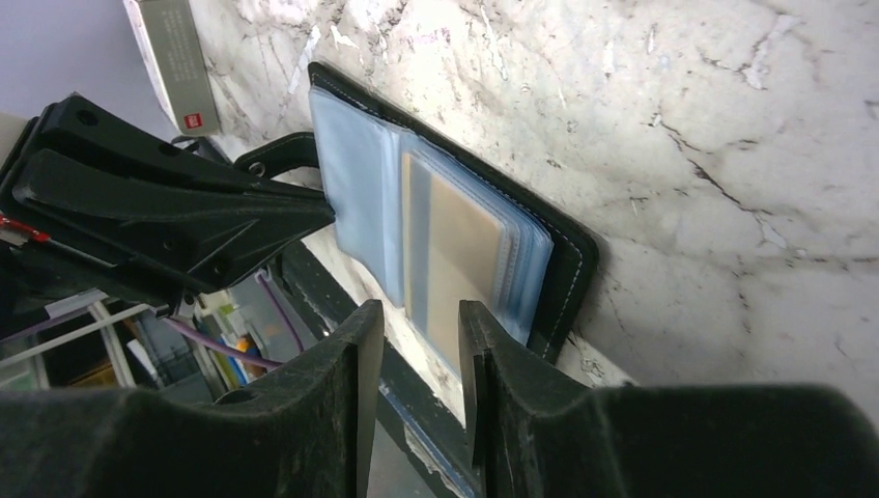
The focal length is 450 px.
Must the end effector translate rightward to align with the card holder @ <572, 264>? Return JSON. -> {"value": true}
